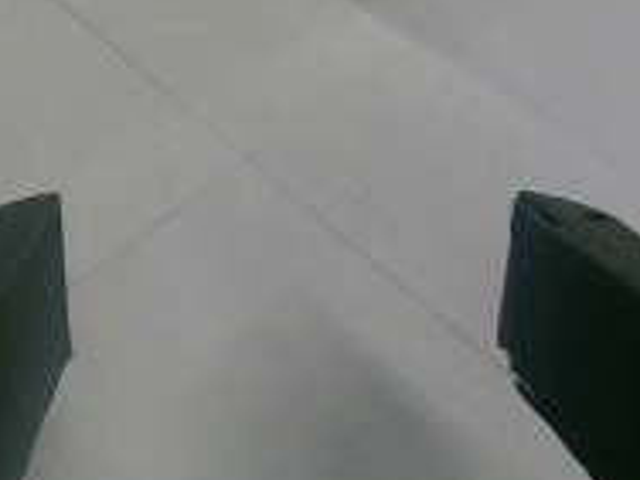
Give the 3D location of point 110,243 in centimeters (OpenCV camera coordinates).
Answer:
(-4.1, 0.1, 14.2)

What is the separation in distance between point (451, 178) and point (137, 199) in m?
0.066

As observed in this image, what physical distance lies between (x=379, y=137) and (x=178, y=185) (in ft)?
0.151

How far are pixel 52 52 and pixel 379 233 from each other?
0.087 m

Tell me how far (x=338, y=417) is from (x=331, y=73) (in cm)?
8.2

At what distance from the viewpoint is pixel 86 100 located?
0.161 meters

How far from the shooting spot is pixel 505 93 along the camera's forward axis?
17.8 centimetres

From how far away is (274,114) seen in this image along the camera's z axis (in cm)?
16.6

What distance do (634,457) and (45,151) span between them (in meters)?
0.122

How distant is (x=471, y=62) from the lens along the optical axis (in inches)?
7.18

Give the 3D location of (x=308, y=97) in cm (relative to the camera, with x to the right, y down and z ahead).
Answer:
(-0.3, -3.3, 16.9)

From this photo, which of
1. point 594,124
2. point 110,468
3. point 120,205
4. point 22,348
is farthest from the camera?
point 594,124

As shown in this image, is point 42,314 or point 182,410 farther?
point 182,410

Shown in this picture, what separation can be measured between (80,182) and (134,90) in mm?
28

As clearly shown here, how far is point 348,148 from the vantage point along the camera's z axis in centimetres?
16.3

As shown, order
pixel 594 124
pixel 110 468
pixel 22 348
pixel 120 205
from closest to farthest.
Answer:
pixel 22 348
pixel 110 468
pixel 120 205
pixel 594 124

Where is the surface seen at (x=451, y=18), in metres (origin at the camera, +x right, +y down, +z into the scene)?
(0.032, -0.056, 0.190)

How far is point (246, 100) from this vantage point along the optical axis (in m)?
0.167

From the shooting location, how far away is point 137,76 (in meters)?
0.166

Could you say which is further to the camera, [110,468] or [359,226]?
[359,226]

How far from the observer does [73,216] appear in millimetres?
144

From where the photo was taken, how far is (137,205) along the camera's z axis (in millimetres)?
148

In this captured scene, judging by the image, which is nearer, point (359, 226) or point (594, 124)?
point (359, 226)
